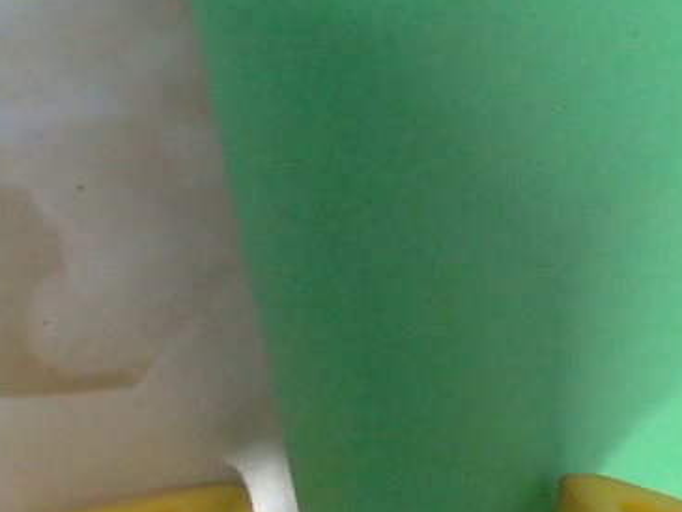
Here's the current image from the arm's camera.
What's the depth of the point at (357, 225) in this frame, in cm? 7.8 cm.
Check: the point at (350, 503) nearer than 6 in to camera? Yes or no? Yes.
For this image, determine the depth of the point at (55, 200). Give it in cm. 7.2 cm.
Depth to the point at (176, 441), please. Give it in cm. 8.6 cm.
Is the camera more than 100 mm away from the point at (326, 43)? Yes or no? No.
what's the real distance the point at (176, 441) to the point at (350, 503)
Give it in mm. 24 mm.
